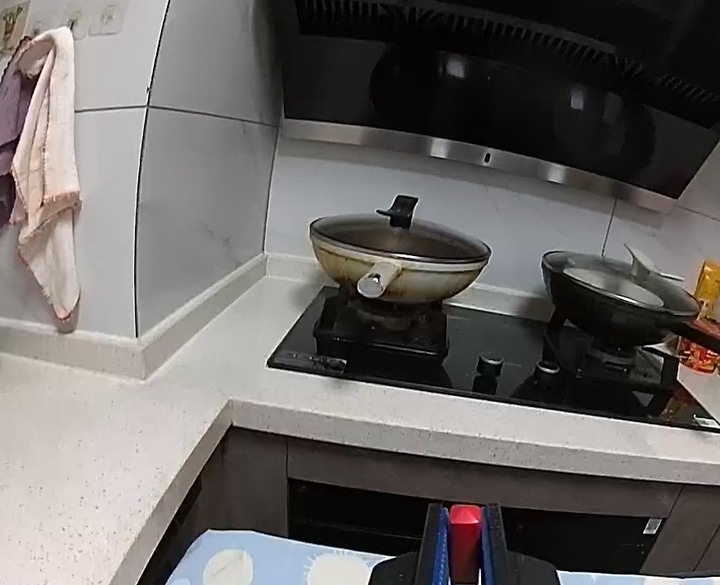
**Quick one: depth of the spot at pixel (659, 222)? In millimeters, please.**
1057 mm

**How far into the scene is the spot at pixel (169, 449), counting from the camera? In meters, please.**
0.506 m

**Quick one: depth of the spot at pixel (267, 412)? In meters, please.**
0.629 m

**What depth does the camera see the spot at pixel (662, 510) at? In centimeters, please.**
61.8 cm

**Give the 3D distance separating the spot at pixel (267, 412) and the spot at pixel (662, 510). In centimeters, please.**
60.9 cm

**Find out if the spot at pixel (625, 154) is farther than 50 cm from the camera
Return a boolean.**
true

